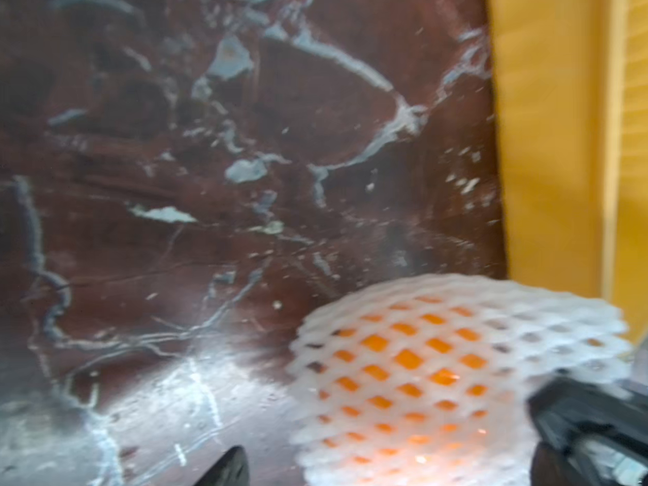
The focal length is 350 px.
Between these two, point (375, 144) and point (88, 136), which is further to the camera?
point (375, 144)

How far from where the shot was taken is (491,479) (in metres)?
0.093

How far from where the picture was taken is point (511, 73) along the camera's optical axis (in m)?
0.157

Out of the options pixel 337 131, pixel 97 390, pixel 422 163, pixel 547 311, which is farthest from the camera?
pixel 422 163

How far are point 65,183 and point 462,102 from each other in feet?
0.518

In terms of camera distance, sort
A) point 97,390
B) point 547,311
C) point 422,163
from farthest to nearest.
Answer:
point 422,163 > point 97,390 > point 547,311

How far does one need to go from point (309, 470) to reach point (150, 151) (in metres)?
0.100

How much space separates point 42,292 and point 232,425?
0.073 m

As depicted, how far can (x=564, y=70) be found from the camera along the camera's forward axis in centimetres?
13.1

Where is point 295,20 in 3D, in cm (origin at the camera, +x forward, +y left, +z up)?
(12.7, 0.8, 7.1)

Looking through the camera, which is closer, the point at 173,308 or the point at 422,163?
the point at 173,308

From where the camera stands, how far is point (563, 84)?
0.133 meters

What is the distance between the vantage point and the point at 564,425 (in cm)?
8.4

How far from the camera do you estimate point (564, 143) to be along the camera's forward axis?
141 millimetres

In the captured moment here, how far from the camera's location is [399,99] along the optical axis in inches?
5.92

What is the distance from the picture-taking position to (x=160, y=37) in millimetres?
111

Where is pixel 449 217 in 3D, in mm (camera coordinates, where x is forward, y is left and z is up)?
(177, -68, 13)

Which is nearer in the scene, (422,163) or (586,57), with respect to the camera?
(586,57)

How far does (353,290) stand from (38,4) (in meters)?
0.122

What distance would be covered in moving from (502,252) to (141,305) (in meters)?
0.190

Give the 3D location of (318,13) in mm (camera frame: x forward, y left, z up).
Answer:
(130, 0, 76)

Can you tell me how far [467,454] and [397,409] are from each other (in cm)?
2.4

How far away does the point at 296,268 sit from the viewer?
141mm
